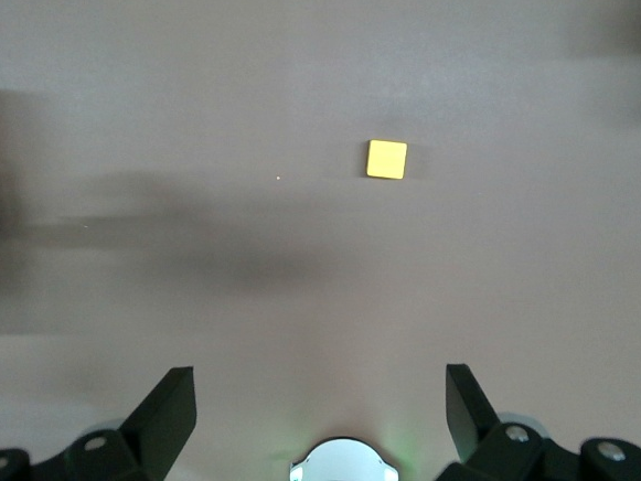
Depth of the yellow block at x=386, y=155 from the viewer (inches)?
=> 23.0 in
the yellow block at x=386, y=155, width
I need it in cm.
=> 4.8 cm
